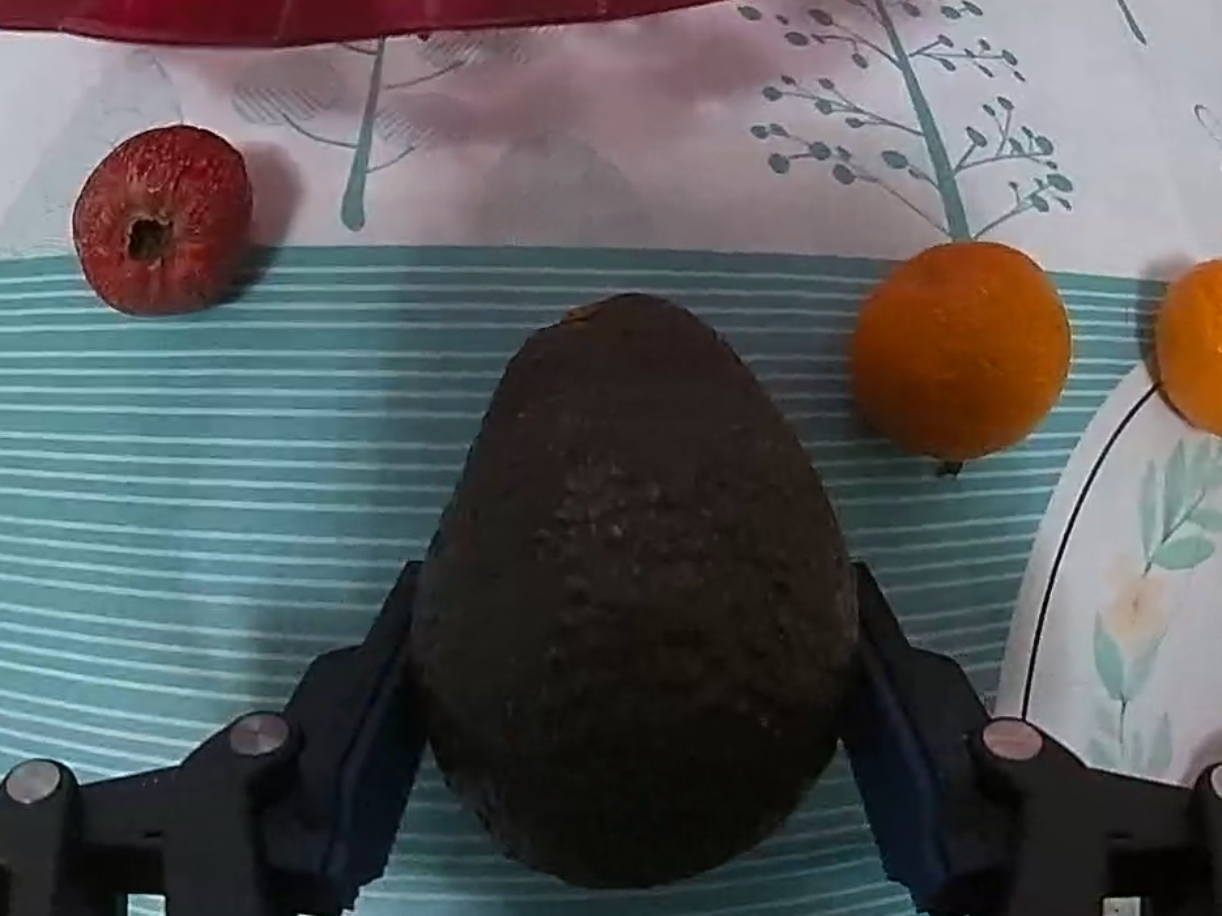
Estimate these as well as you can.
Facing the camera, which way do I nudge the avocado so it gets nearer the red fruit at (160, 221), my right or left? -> Right.
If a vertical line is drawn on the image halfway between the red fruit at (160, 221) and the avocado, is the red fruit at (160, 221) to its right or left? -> Left.
